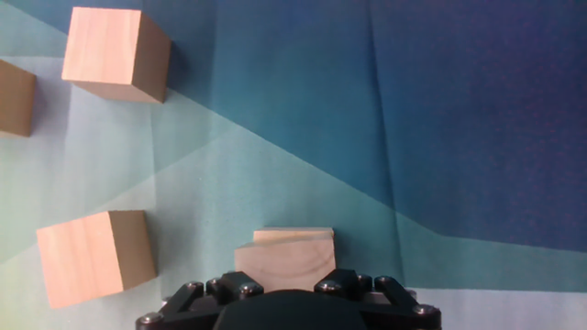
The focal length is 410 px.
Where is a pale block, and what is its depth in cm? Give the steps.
Position in the image: (16, 79)
Endpoints: (17, 67), (17, 136)
Span in pixels = 136 - 67 = 69 px
Real span ≈ 6.1 cm
Depth = focal length × real span / span in pixels = 410 × 6.1 / 69 = 36.2 cm
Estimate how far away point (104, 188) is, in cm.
37.2
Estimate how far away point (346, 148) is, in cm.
36.2
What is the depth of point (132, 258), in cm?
32.9
